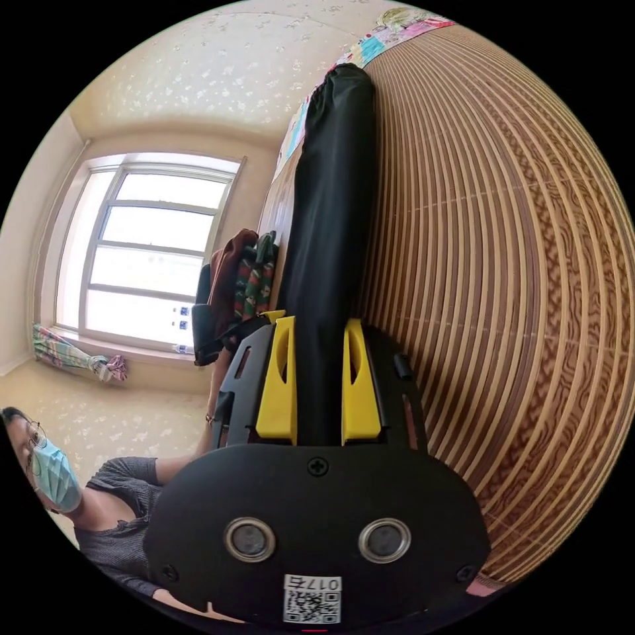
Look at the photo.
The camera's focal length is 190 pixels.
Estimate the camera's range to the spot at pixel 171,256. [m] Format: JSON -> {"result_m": 1.32}
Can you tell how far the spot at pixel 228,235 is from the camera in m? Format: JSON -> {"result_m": 1.34}
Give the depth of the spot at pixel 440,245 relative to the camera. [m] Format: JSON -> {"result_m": 0.10}
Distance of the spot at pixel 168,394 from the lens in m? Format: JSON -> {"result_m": 1.26}
